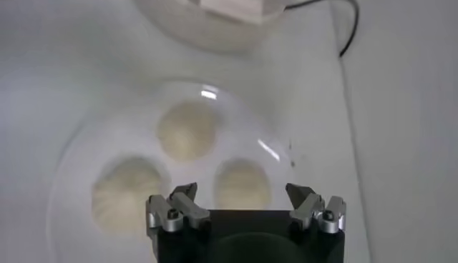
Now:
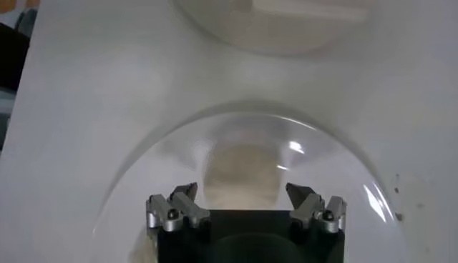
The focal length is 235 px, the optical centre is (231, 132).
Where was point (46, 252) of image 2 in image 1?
[8, 164]
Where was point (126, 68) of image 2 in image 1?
[95, 26]
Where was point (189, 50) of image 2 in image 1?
[150, 20]
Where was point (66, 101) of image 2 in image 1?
[35, 42]
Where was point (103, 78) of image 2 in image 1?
[73, 30]
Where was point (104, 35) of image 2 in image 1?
out of view
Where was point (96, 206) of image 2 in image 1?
[62, 129]
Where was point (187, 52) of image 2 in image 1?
[148, 22]
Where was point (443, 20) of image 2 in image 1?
[323, 31]
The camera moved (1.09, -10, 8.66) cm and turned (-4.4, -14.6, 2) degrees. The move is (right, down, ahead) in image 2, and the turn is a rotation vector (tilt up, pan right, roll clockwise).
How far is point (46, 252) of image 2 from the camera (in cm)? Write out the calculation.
Match in image 1: (8, 164)
Lens distortion: small
Without the rotation = (8, 164) rotated by (4.4, 14.6, -2) degrees = (103, 147)
Shift in y = 147 - 252 = -105 px
Pixels from centre = 147 - 132 = 15 px
Depth = (focal length * move down - pixels from centre * move ahead) / shift = (235 * (-10) - 15 * 8.66) / (-105) = (-2350 - 129.9) / (-105) = -2479.9 / (-105) = 23.6 cm
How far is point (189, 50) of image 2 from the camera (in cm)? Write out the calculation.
Match in image 1: (150, 20)
Lens distortion: small
Without the rotation = (150, 20) rotated by (4.4, 14.6, -2) degrees = (207, 6)
Shift in y = 6 - 50 = -44 px
Pixels from centre = 6 - 132 = -126 px
Depth = (focal length * move down - pixels from centre * move ahead) / shift = (235 * (-10) - (-126) * 8.66) / (-44) = (-2350 - (-1091.16)) / (-44) = -1258.84 / (-44) = 28.6 cm
